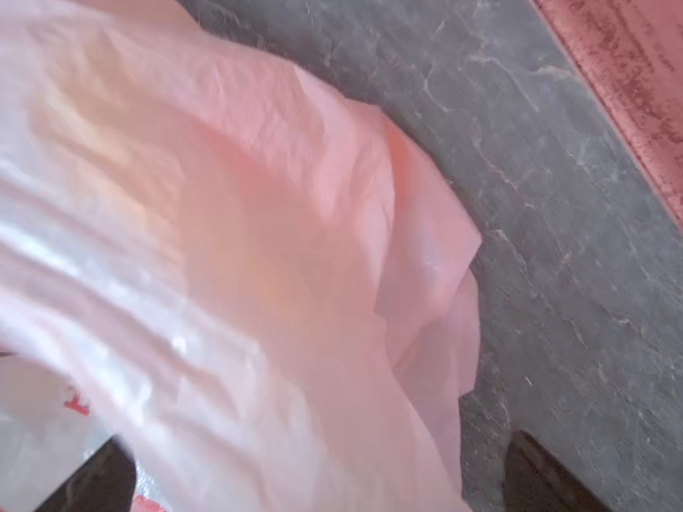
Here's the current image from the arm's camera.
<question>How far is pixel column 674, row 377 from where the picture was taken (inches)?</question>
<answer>~14.6 in</answer>
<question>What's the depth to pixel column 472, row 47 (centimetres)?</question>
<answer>~35.1 cm</answer>
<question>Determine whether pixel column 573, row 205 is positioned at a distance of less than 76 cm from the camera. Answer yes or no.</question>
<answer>Yes</answer>
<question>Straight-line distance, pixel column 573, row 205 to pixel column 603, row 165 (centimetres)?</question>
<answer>~5.3 cm</answer>
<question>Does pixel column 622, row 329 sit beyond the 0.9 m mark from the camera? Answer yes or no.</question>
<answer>No</answer>
